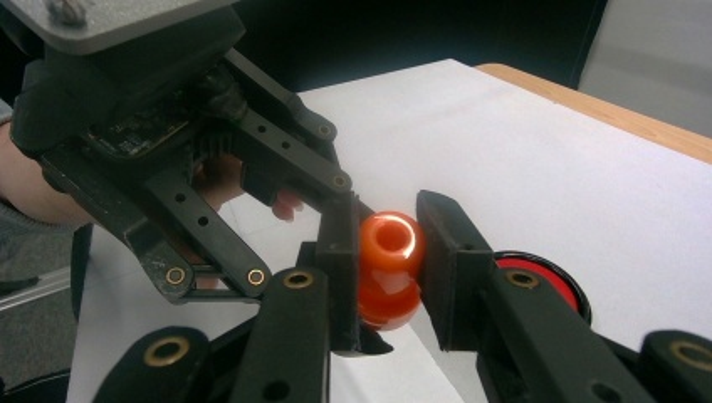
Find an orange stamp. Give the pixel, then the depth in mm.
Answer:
[387, 267], 91 mm

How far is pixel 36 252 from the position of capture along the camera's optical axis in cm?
118.3

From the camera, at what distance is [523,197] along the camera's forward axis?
0.975 feet

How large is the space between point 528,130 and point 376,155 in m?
0.166

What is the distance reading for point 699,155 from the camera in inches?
14.30

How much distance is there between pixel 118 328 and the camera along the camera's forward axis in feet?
0.716

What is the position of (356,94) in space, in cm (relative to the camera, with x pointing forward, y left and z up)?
(47.4, -0.2, 13.8)

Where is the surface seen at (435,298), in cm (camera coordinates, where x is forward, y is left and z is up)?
(8.1, -1.8, -2.2)

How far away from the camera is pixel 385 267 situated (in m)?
0.091

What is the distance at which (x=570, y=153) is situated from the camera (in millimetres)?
346

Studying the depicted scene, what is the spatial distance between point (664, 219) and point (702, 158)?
0.156 metres

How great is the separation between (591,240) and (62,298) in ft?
4.328

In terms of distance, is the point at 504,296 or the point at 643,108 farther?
the point at 643,108

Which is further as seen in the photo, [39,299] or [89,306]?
[39,299]

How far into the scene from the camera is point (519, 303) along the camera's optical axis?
62 millimetres

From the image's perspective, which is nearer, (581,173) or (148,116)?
(148,116)

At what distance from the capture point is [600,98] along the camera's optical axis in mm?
1523

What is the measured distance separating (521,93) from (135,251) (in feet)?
1.557
